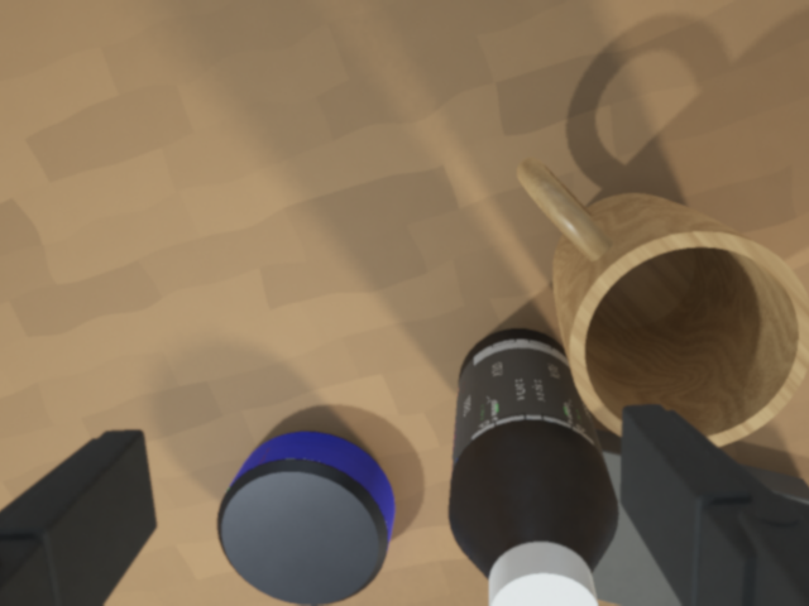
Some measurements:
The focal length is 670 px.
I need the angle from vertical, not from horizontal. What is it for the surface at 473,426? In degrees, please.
Approximately 0°
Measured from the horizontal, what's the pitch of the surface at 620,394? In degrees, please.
Approximately 89°
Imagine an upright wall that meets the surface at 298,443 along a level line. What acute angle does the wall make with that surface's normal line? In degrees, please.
Approximately 90°
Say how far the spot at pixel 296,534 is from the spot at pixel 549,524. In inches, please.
Approximately 6 inches
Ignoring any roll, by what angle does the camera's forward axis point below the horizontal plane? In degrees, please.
Approximately 70°
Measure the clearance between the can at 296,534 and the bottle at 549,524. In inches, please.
Approximately 2 inches
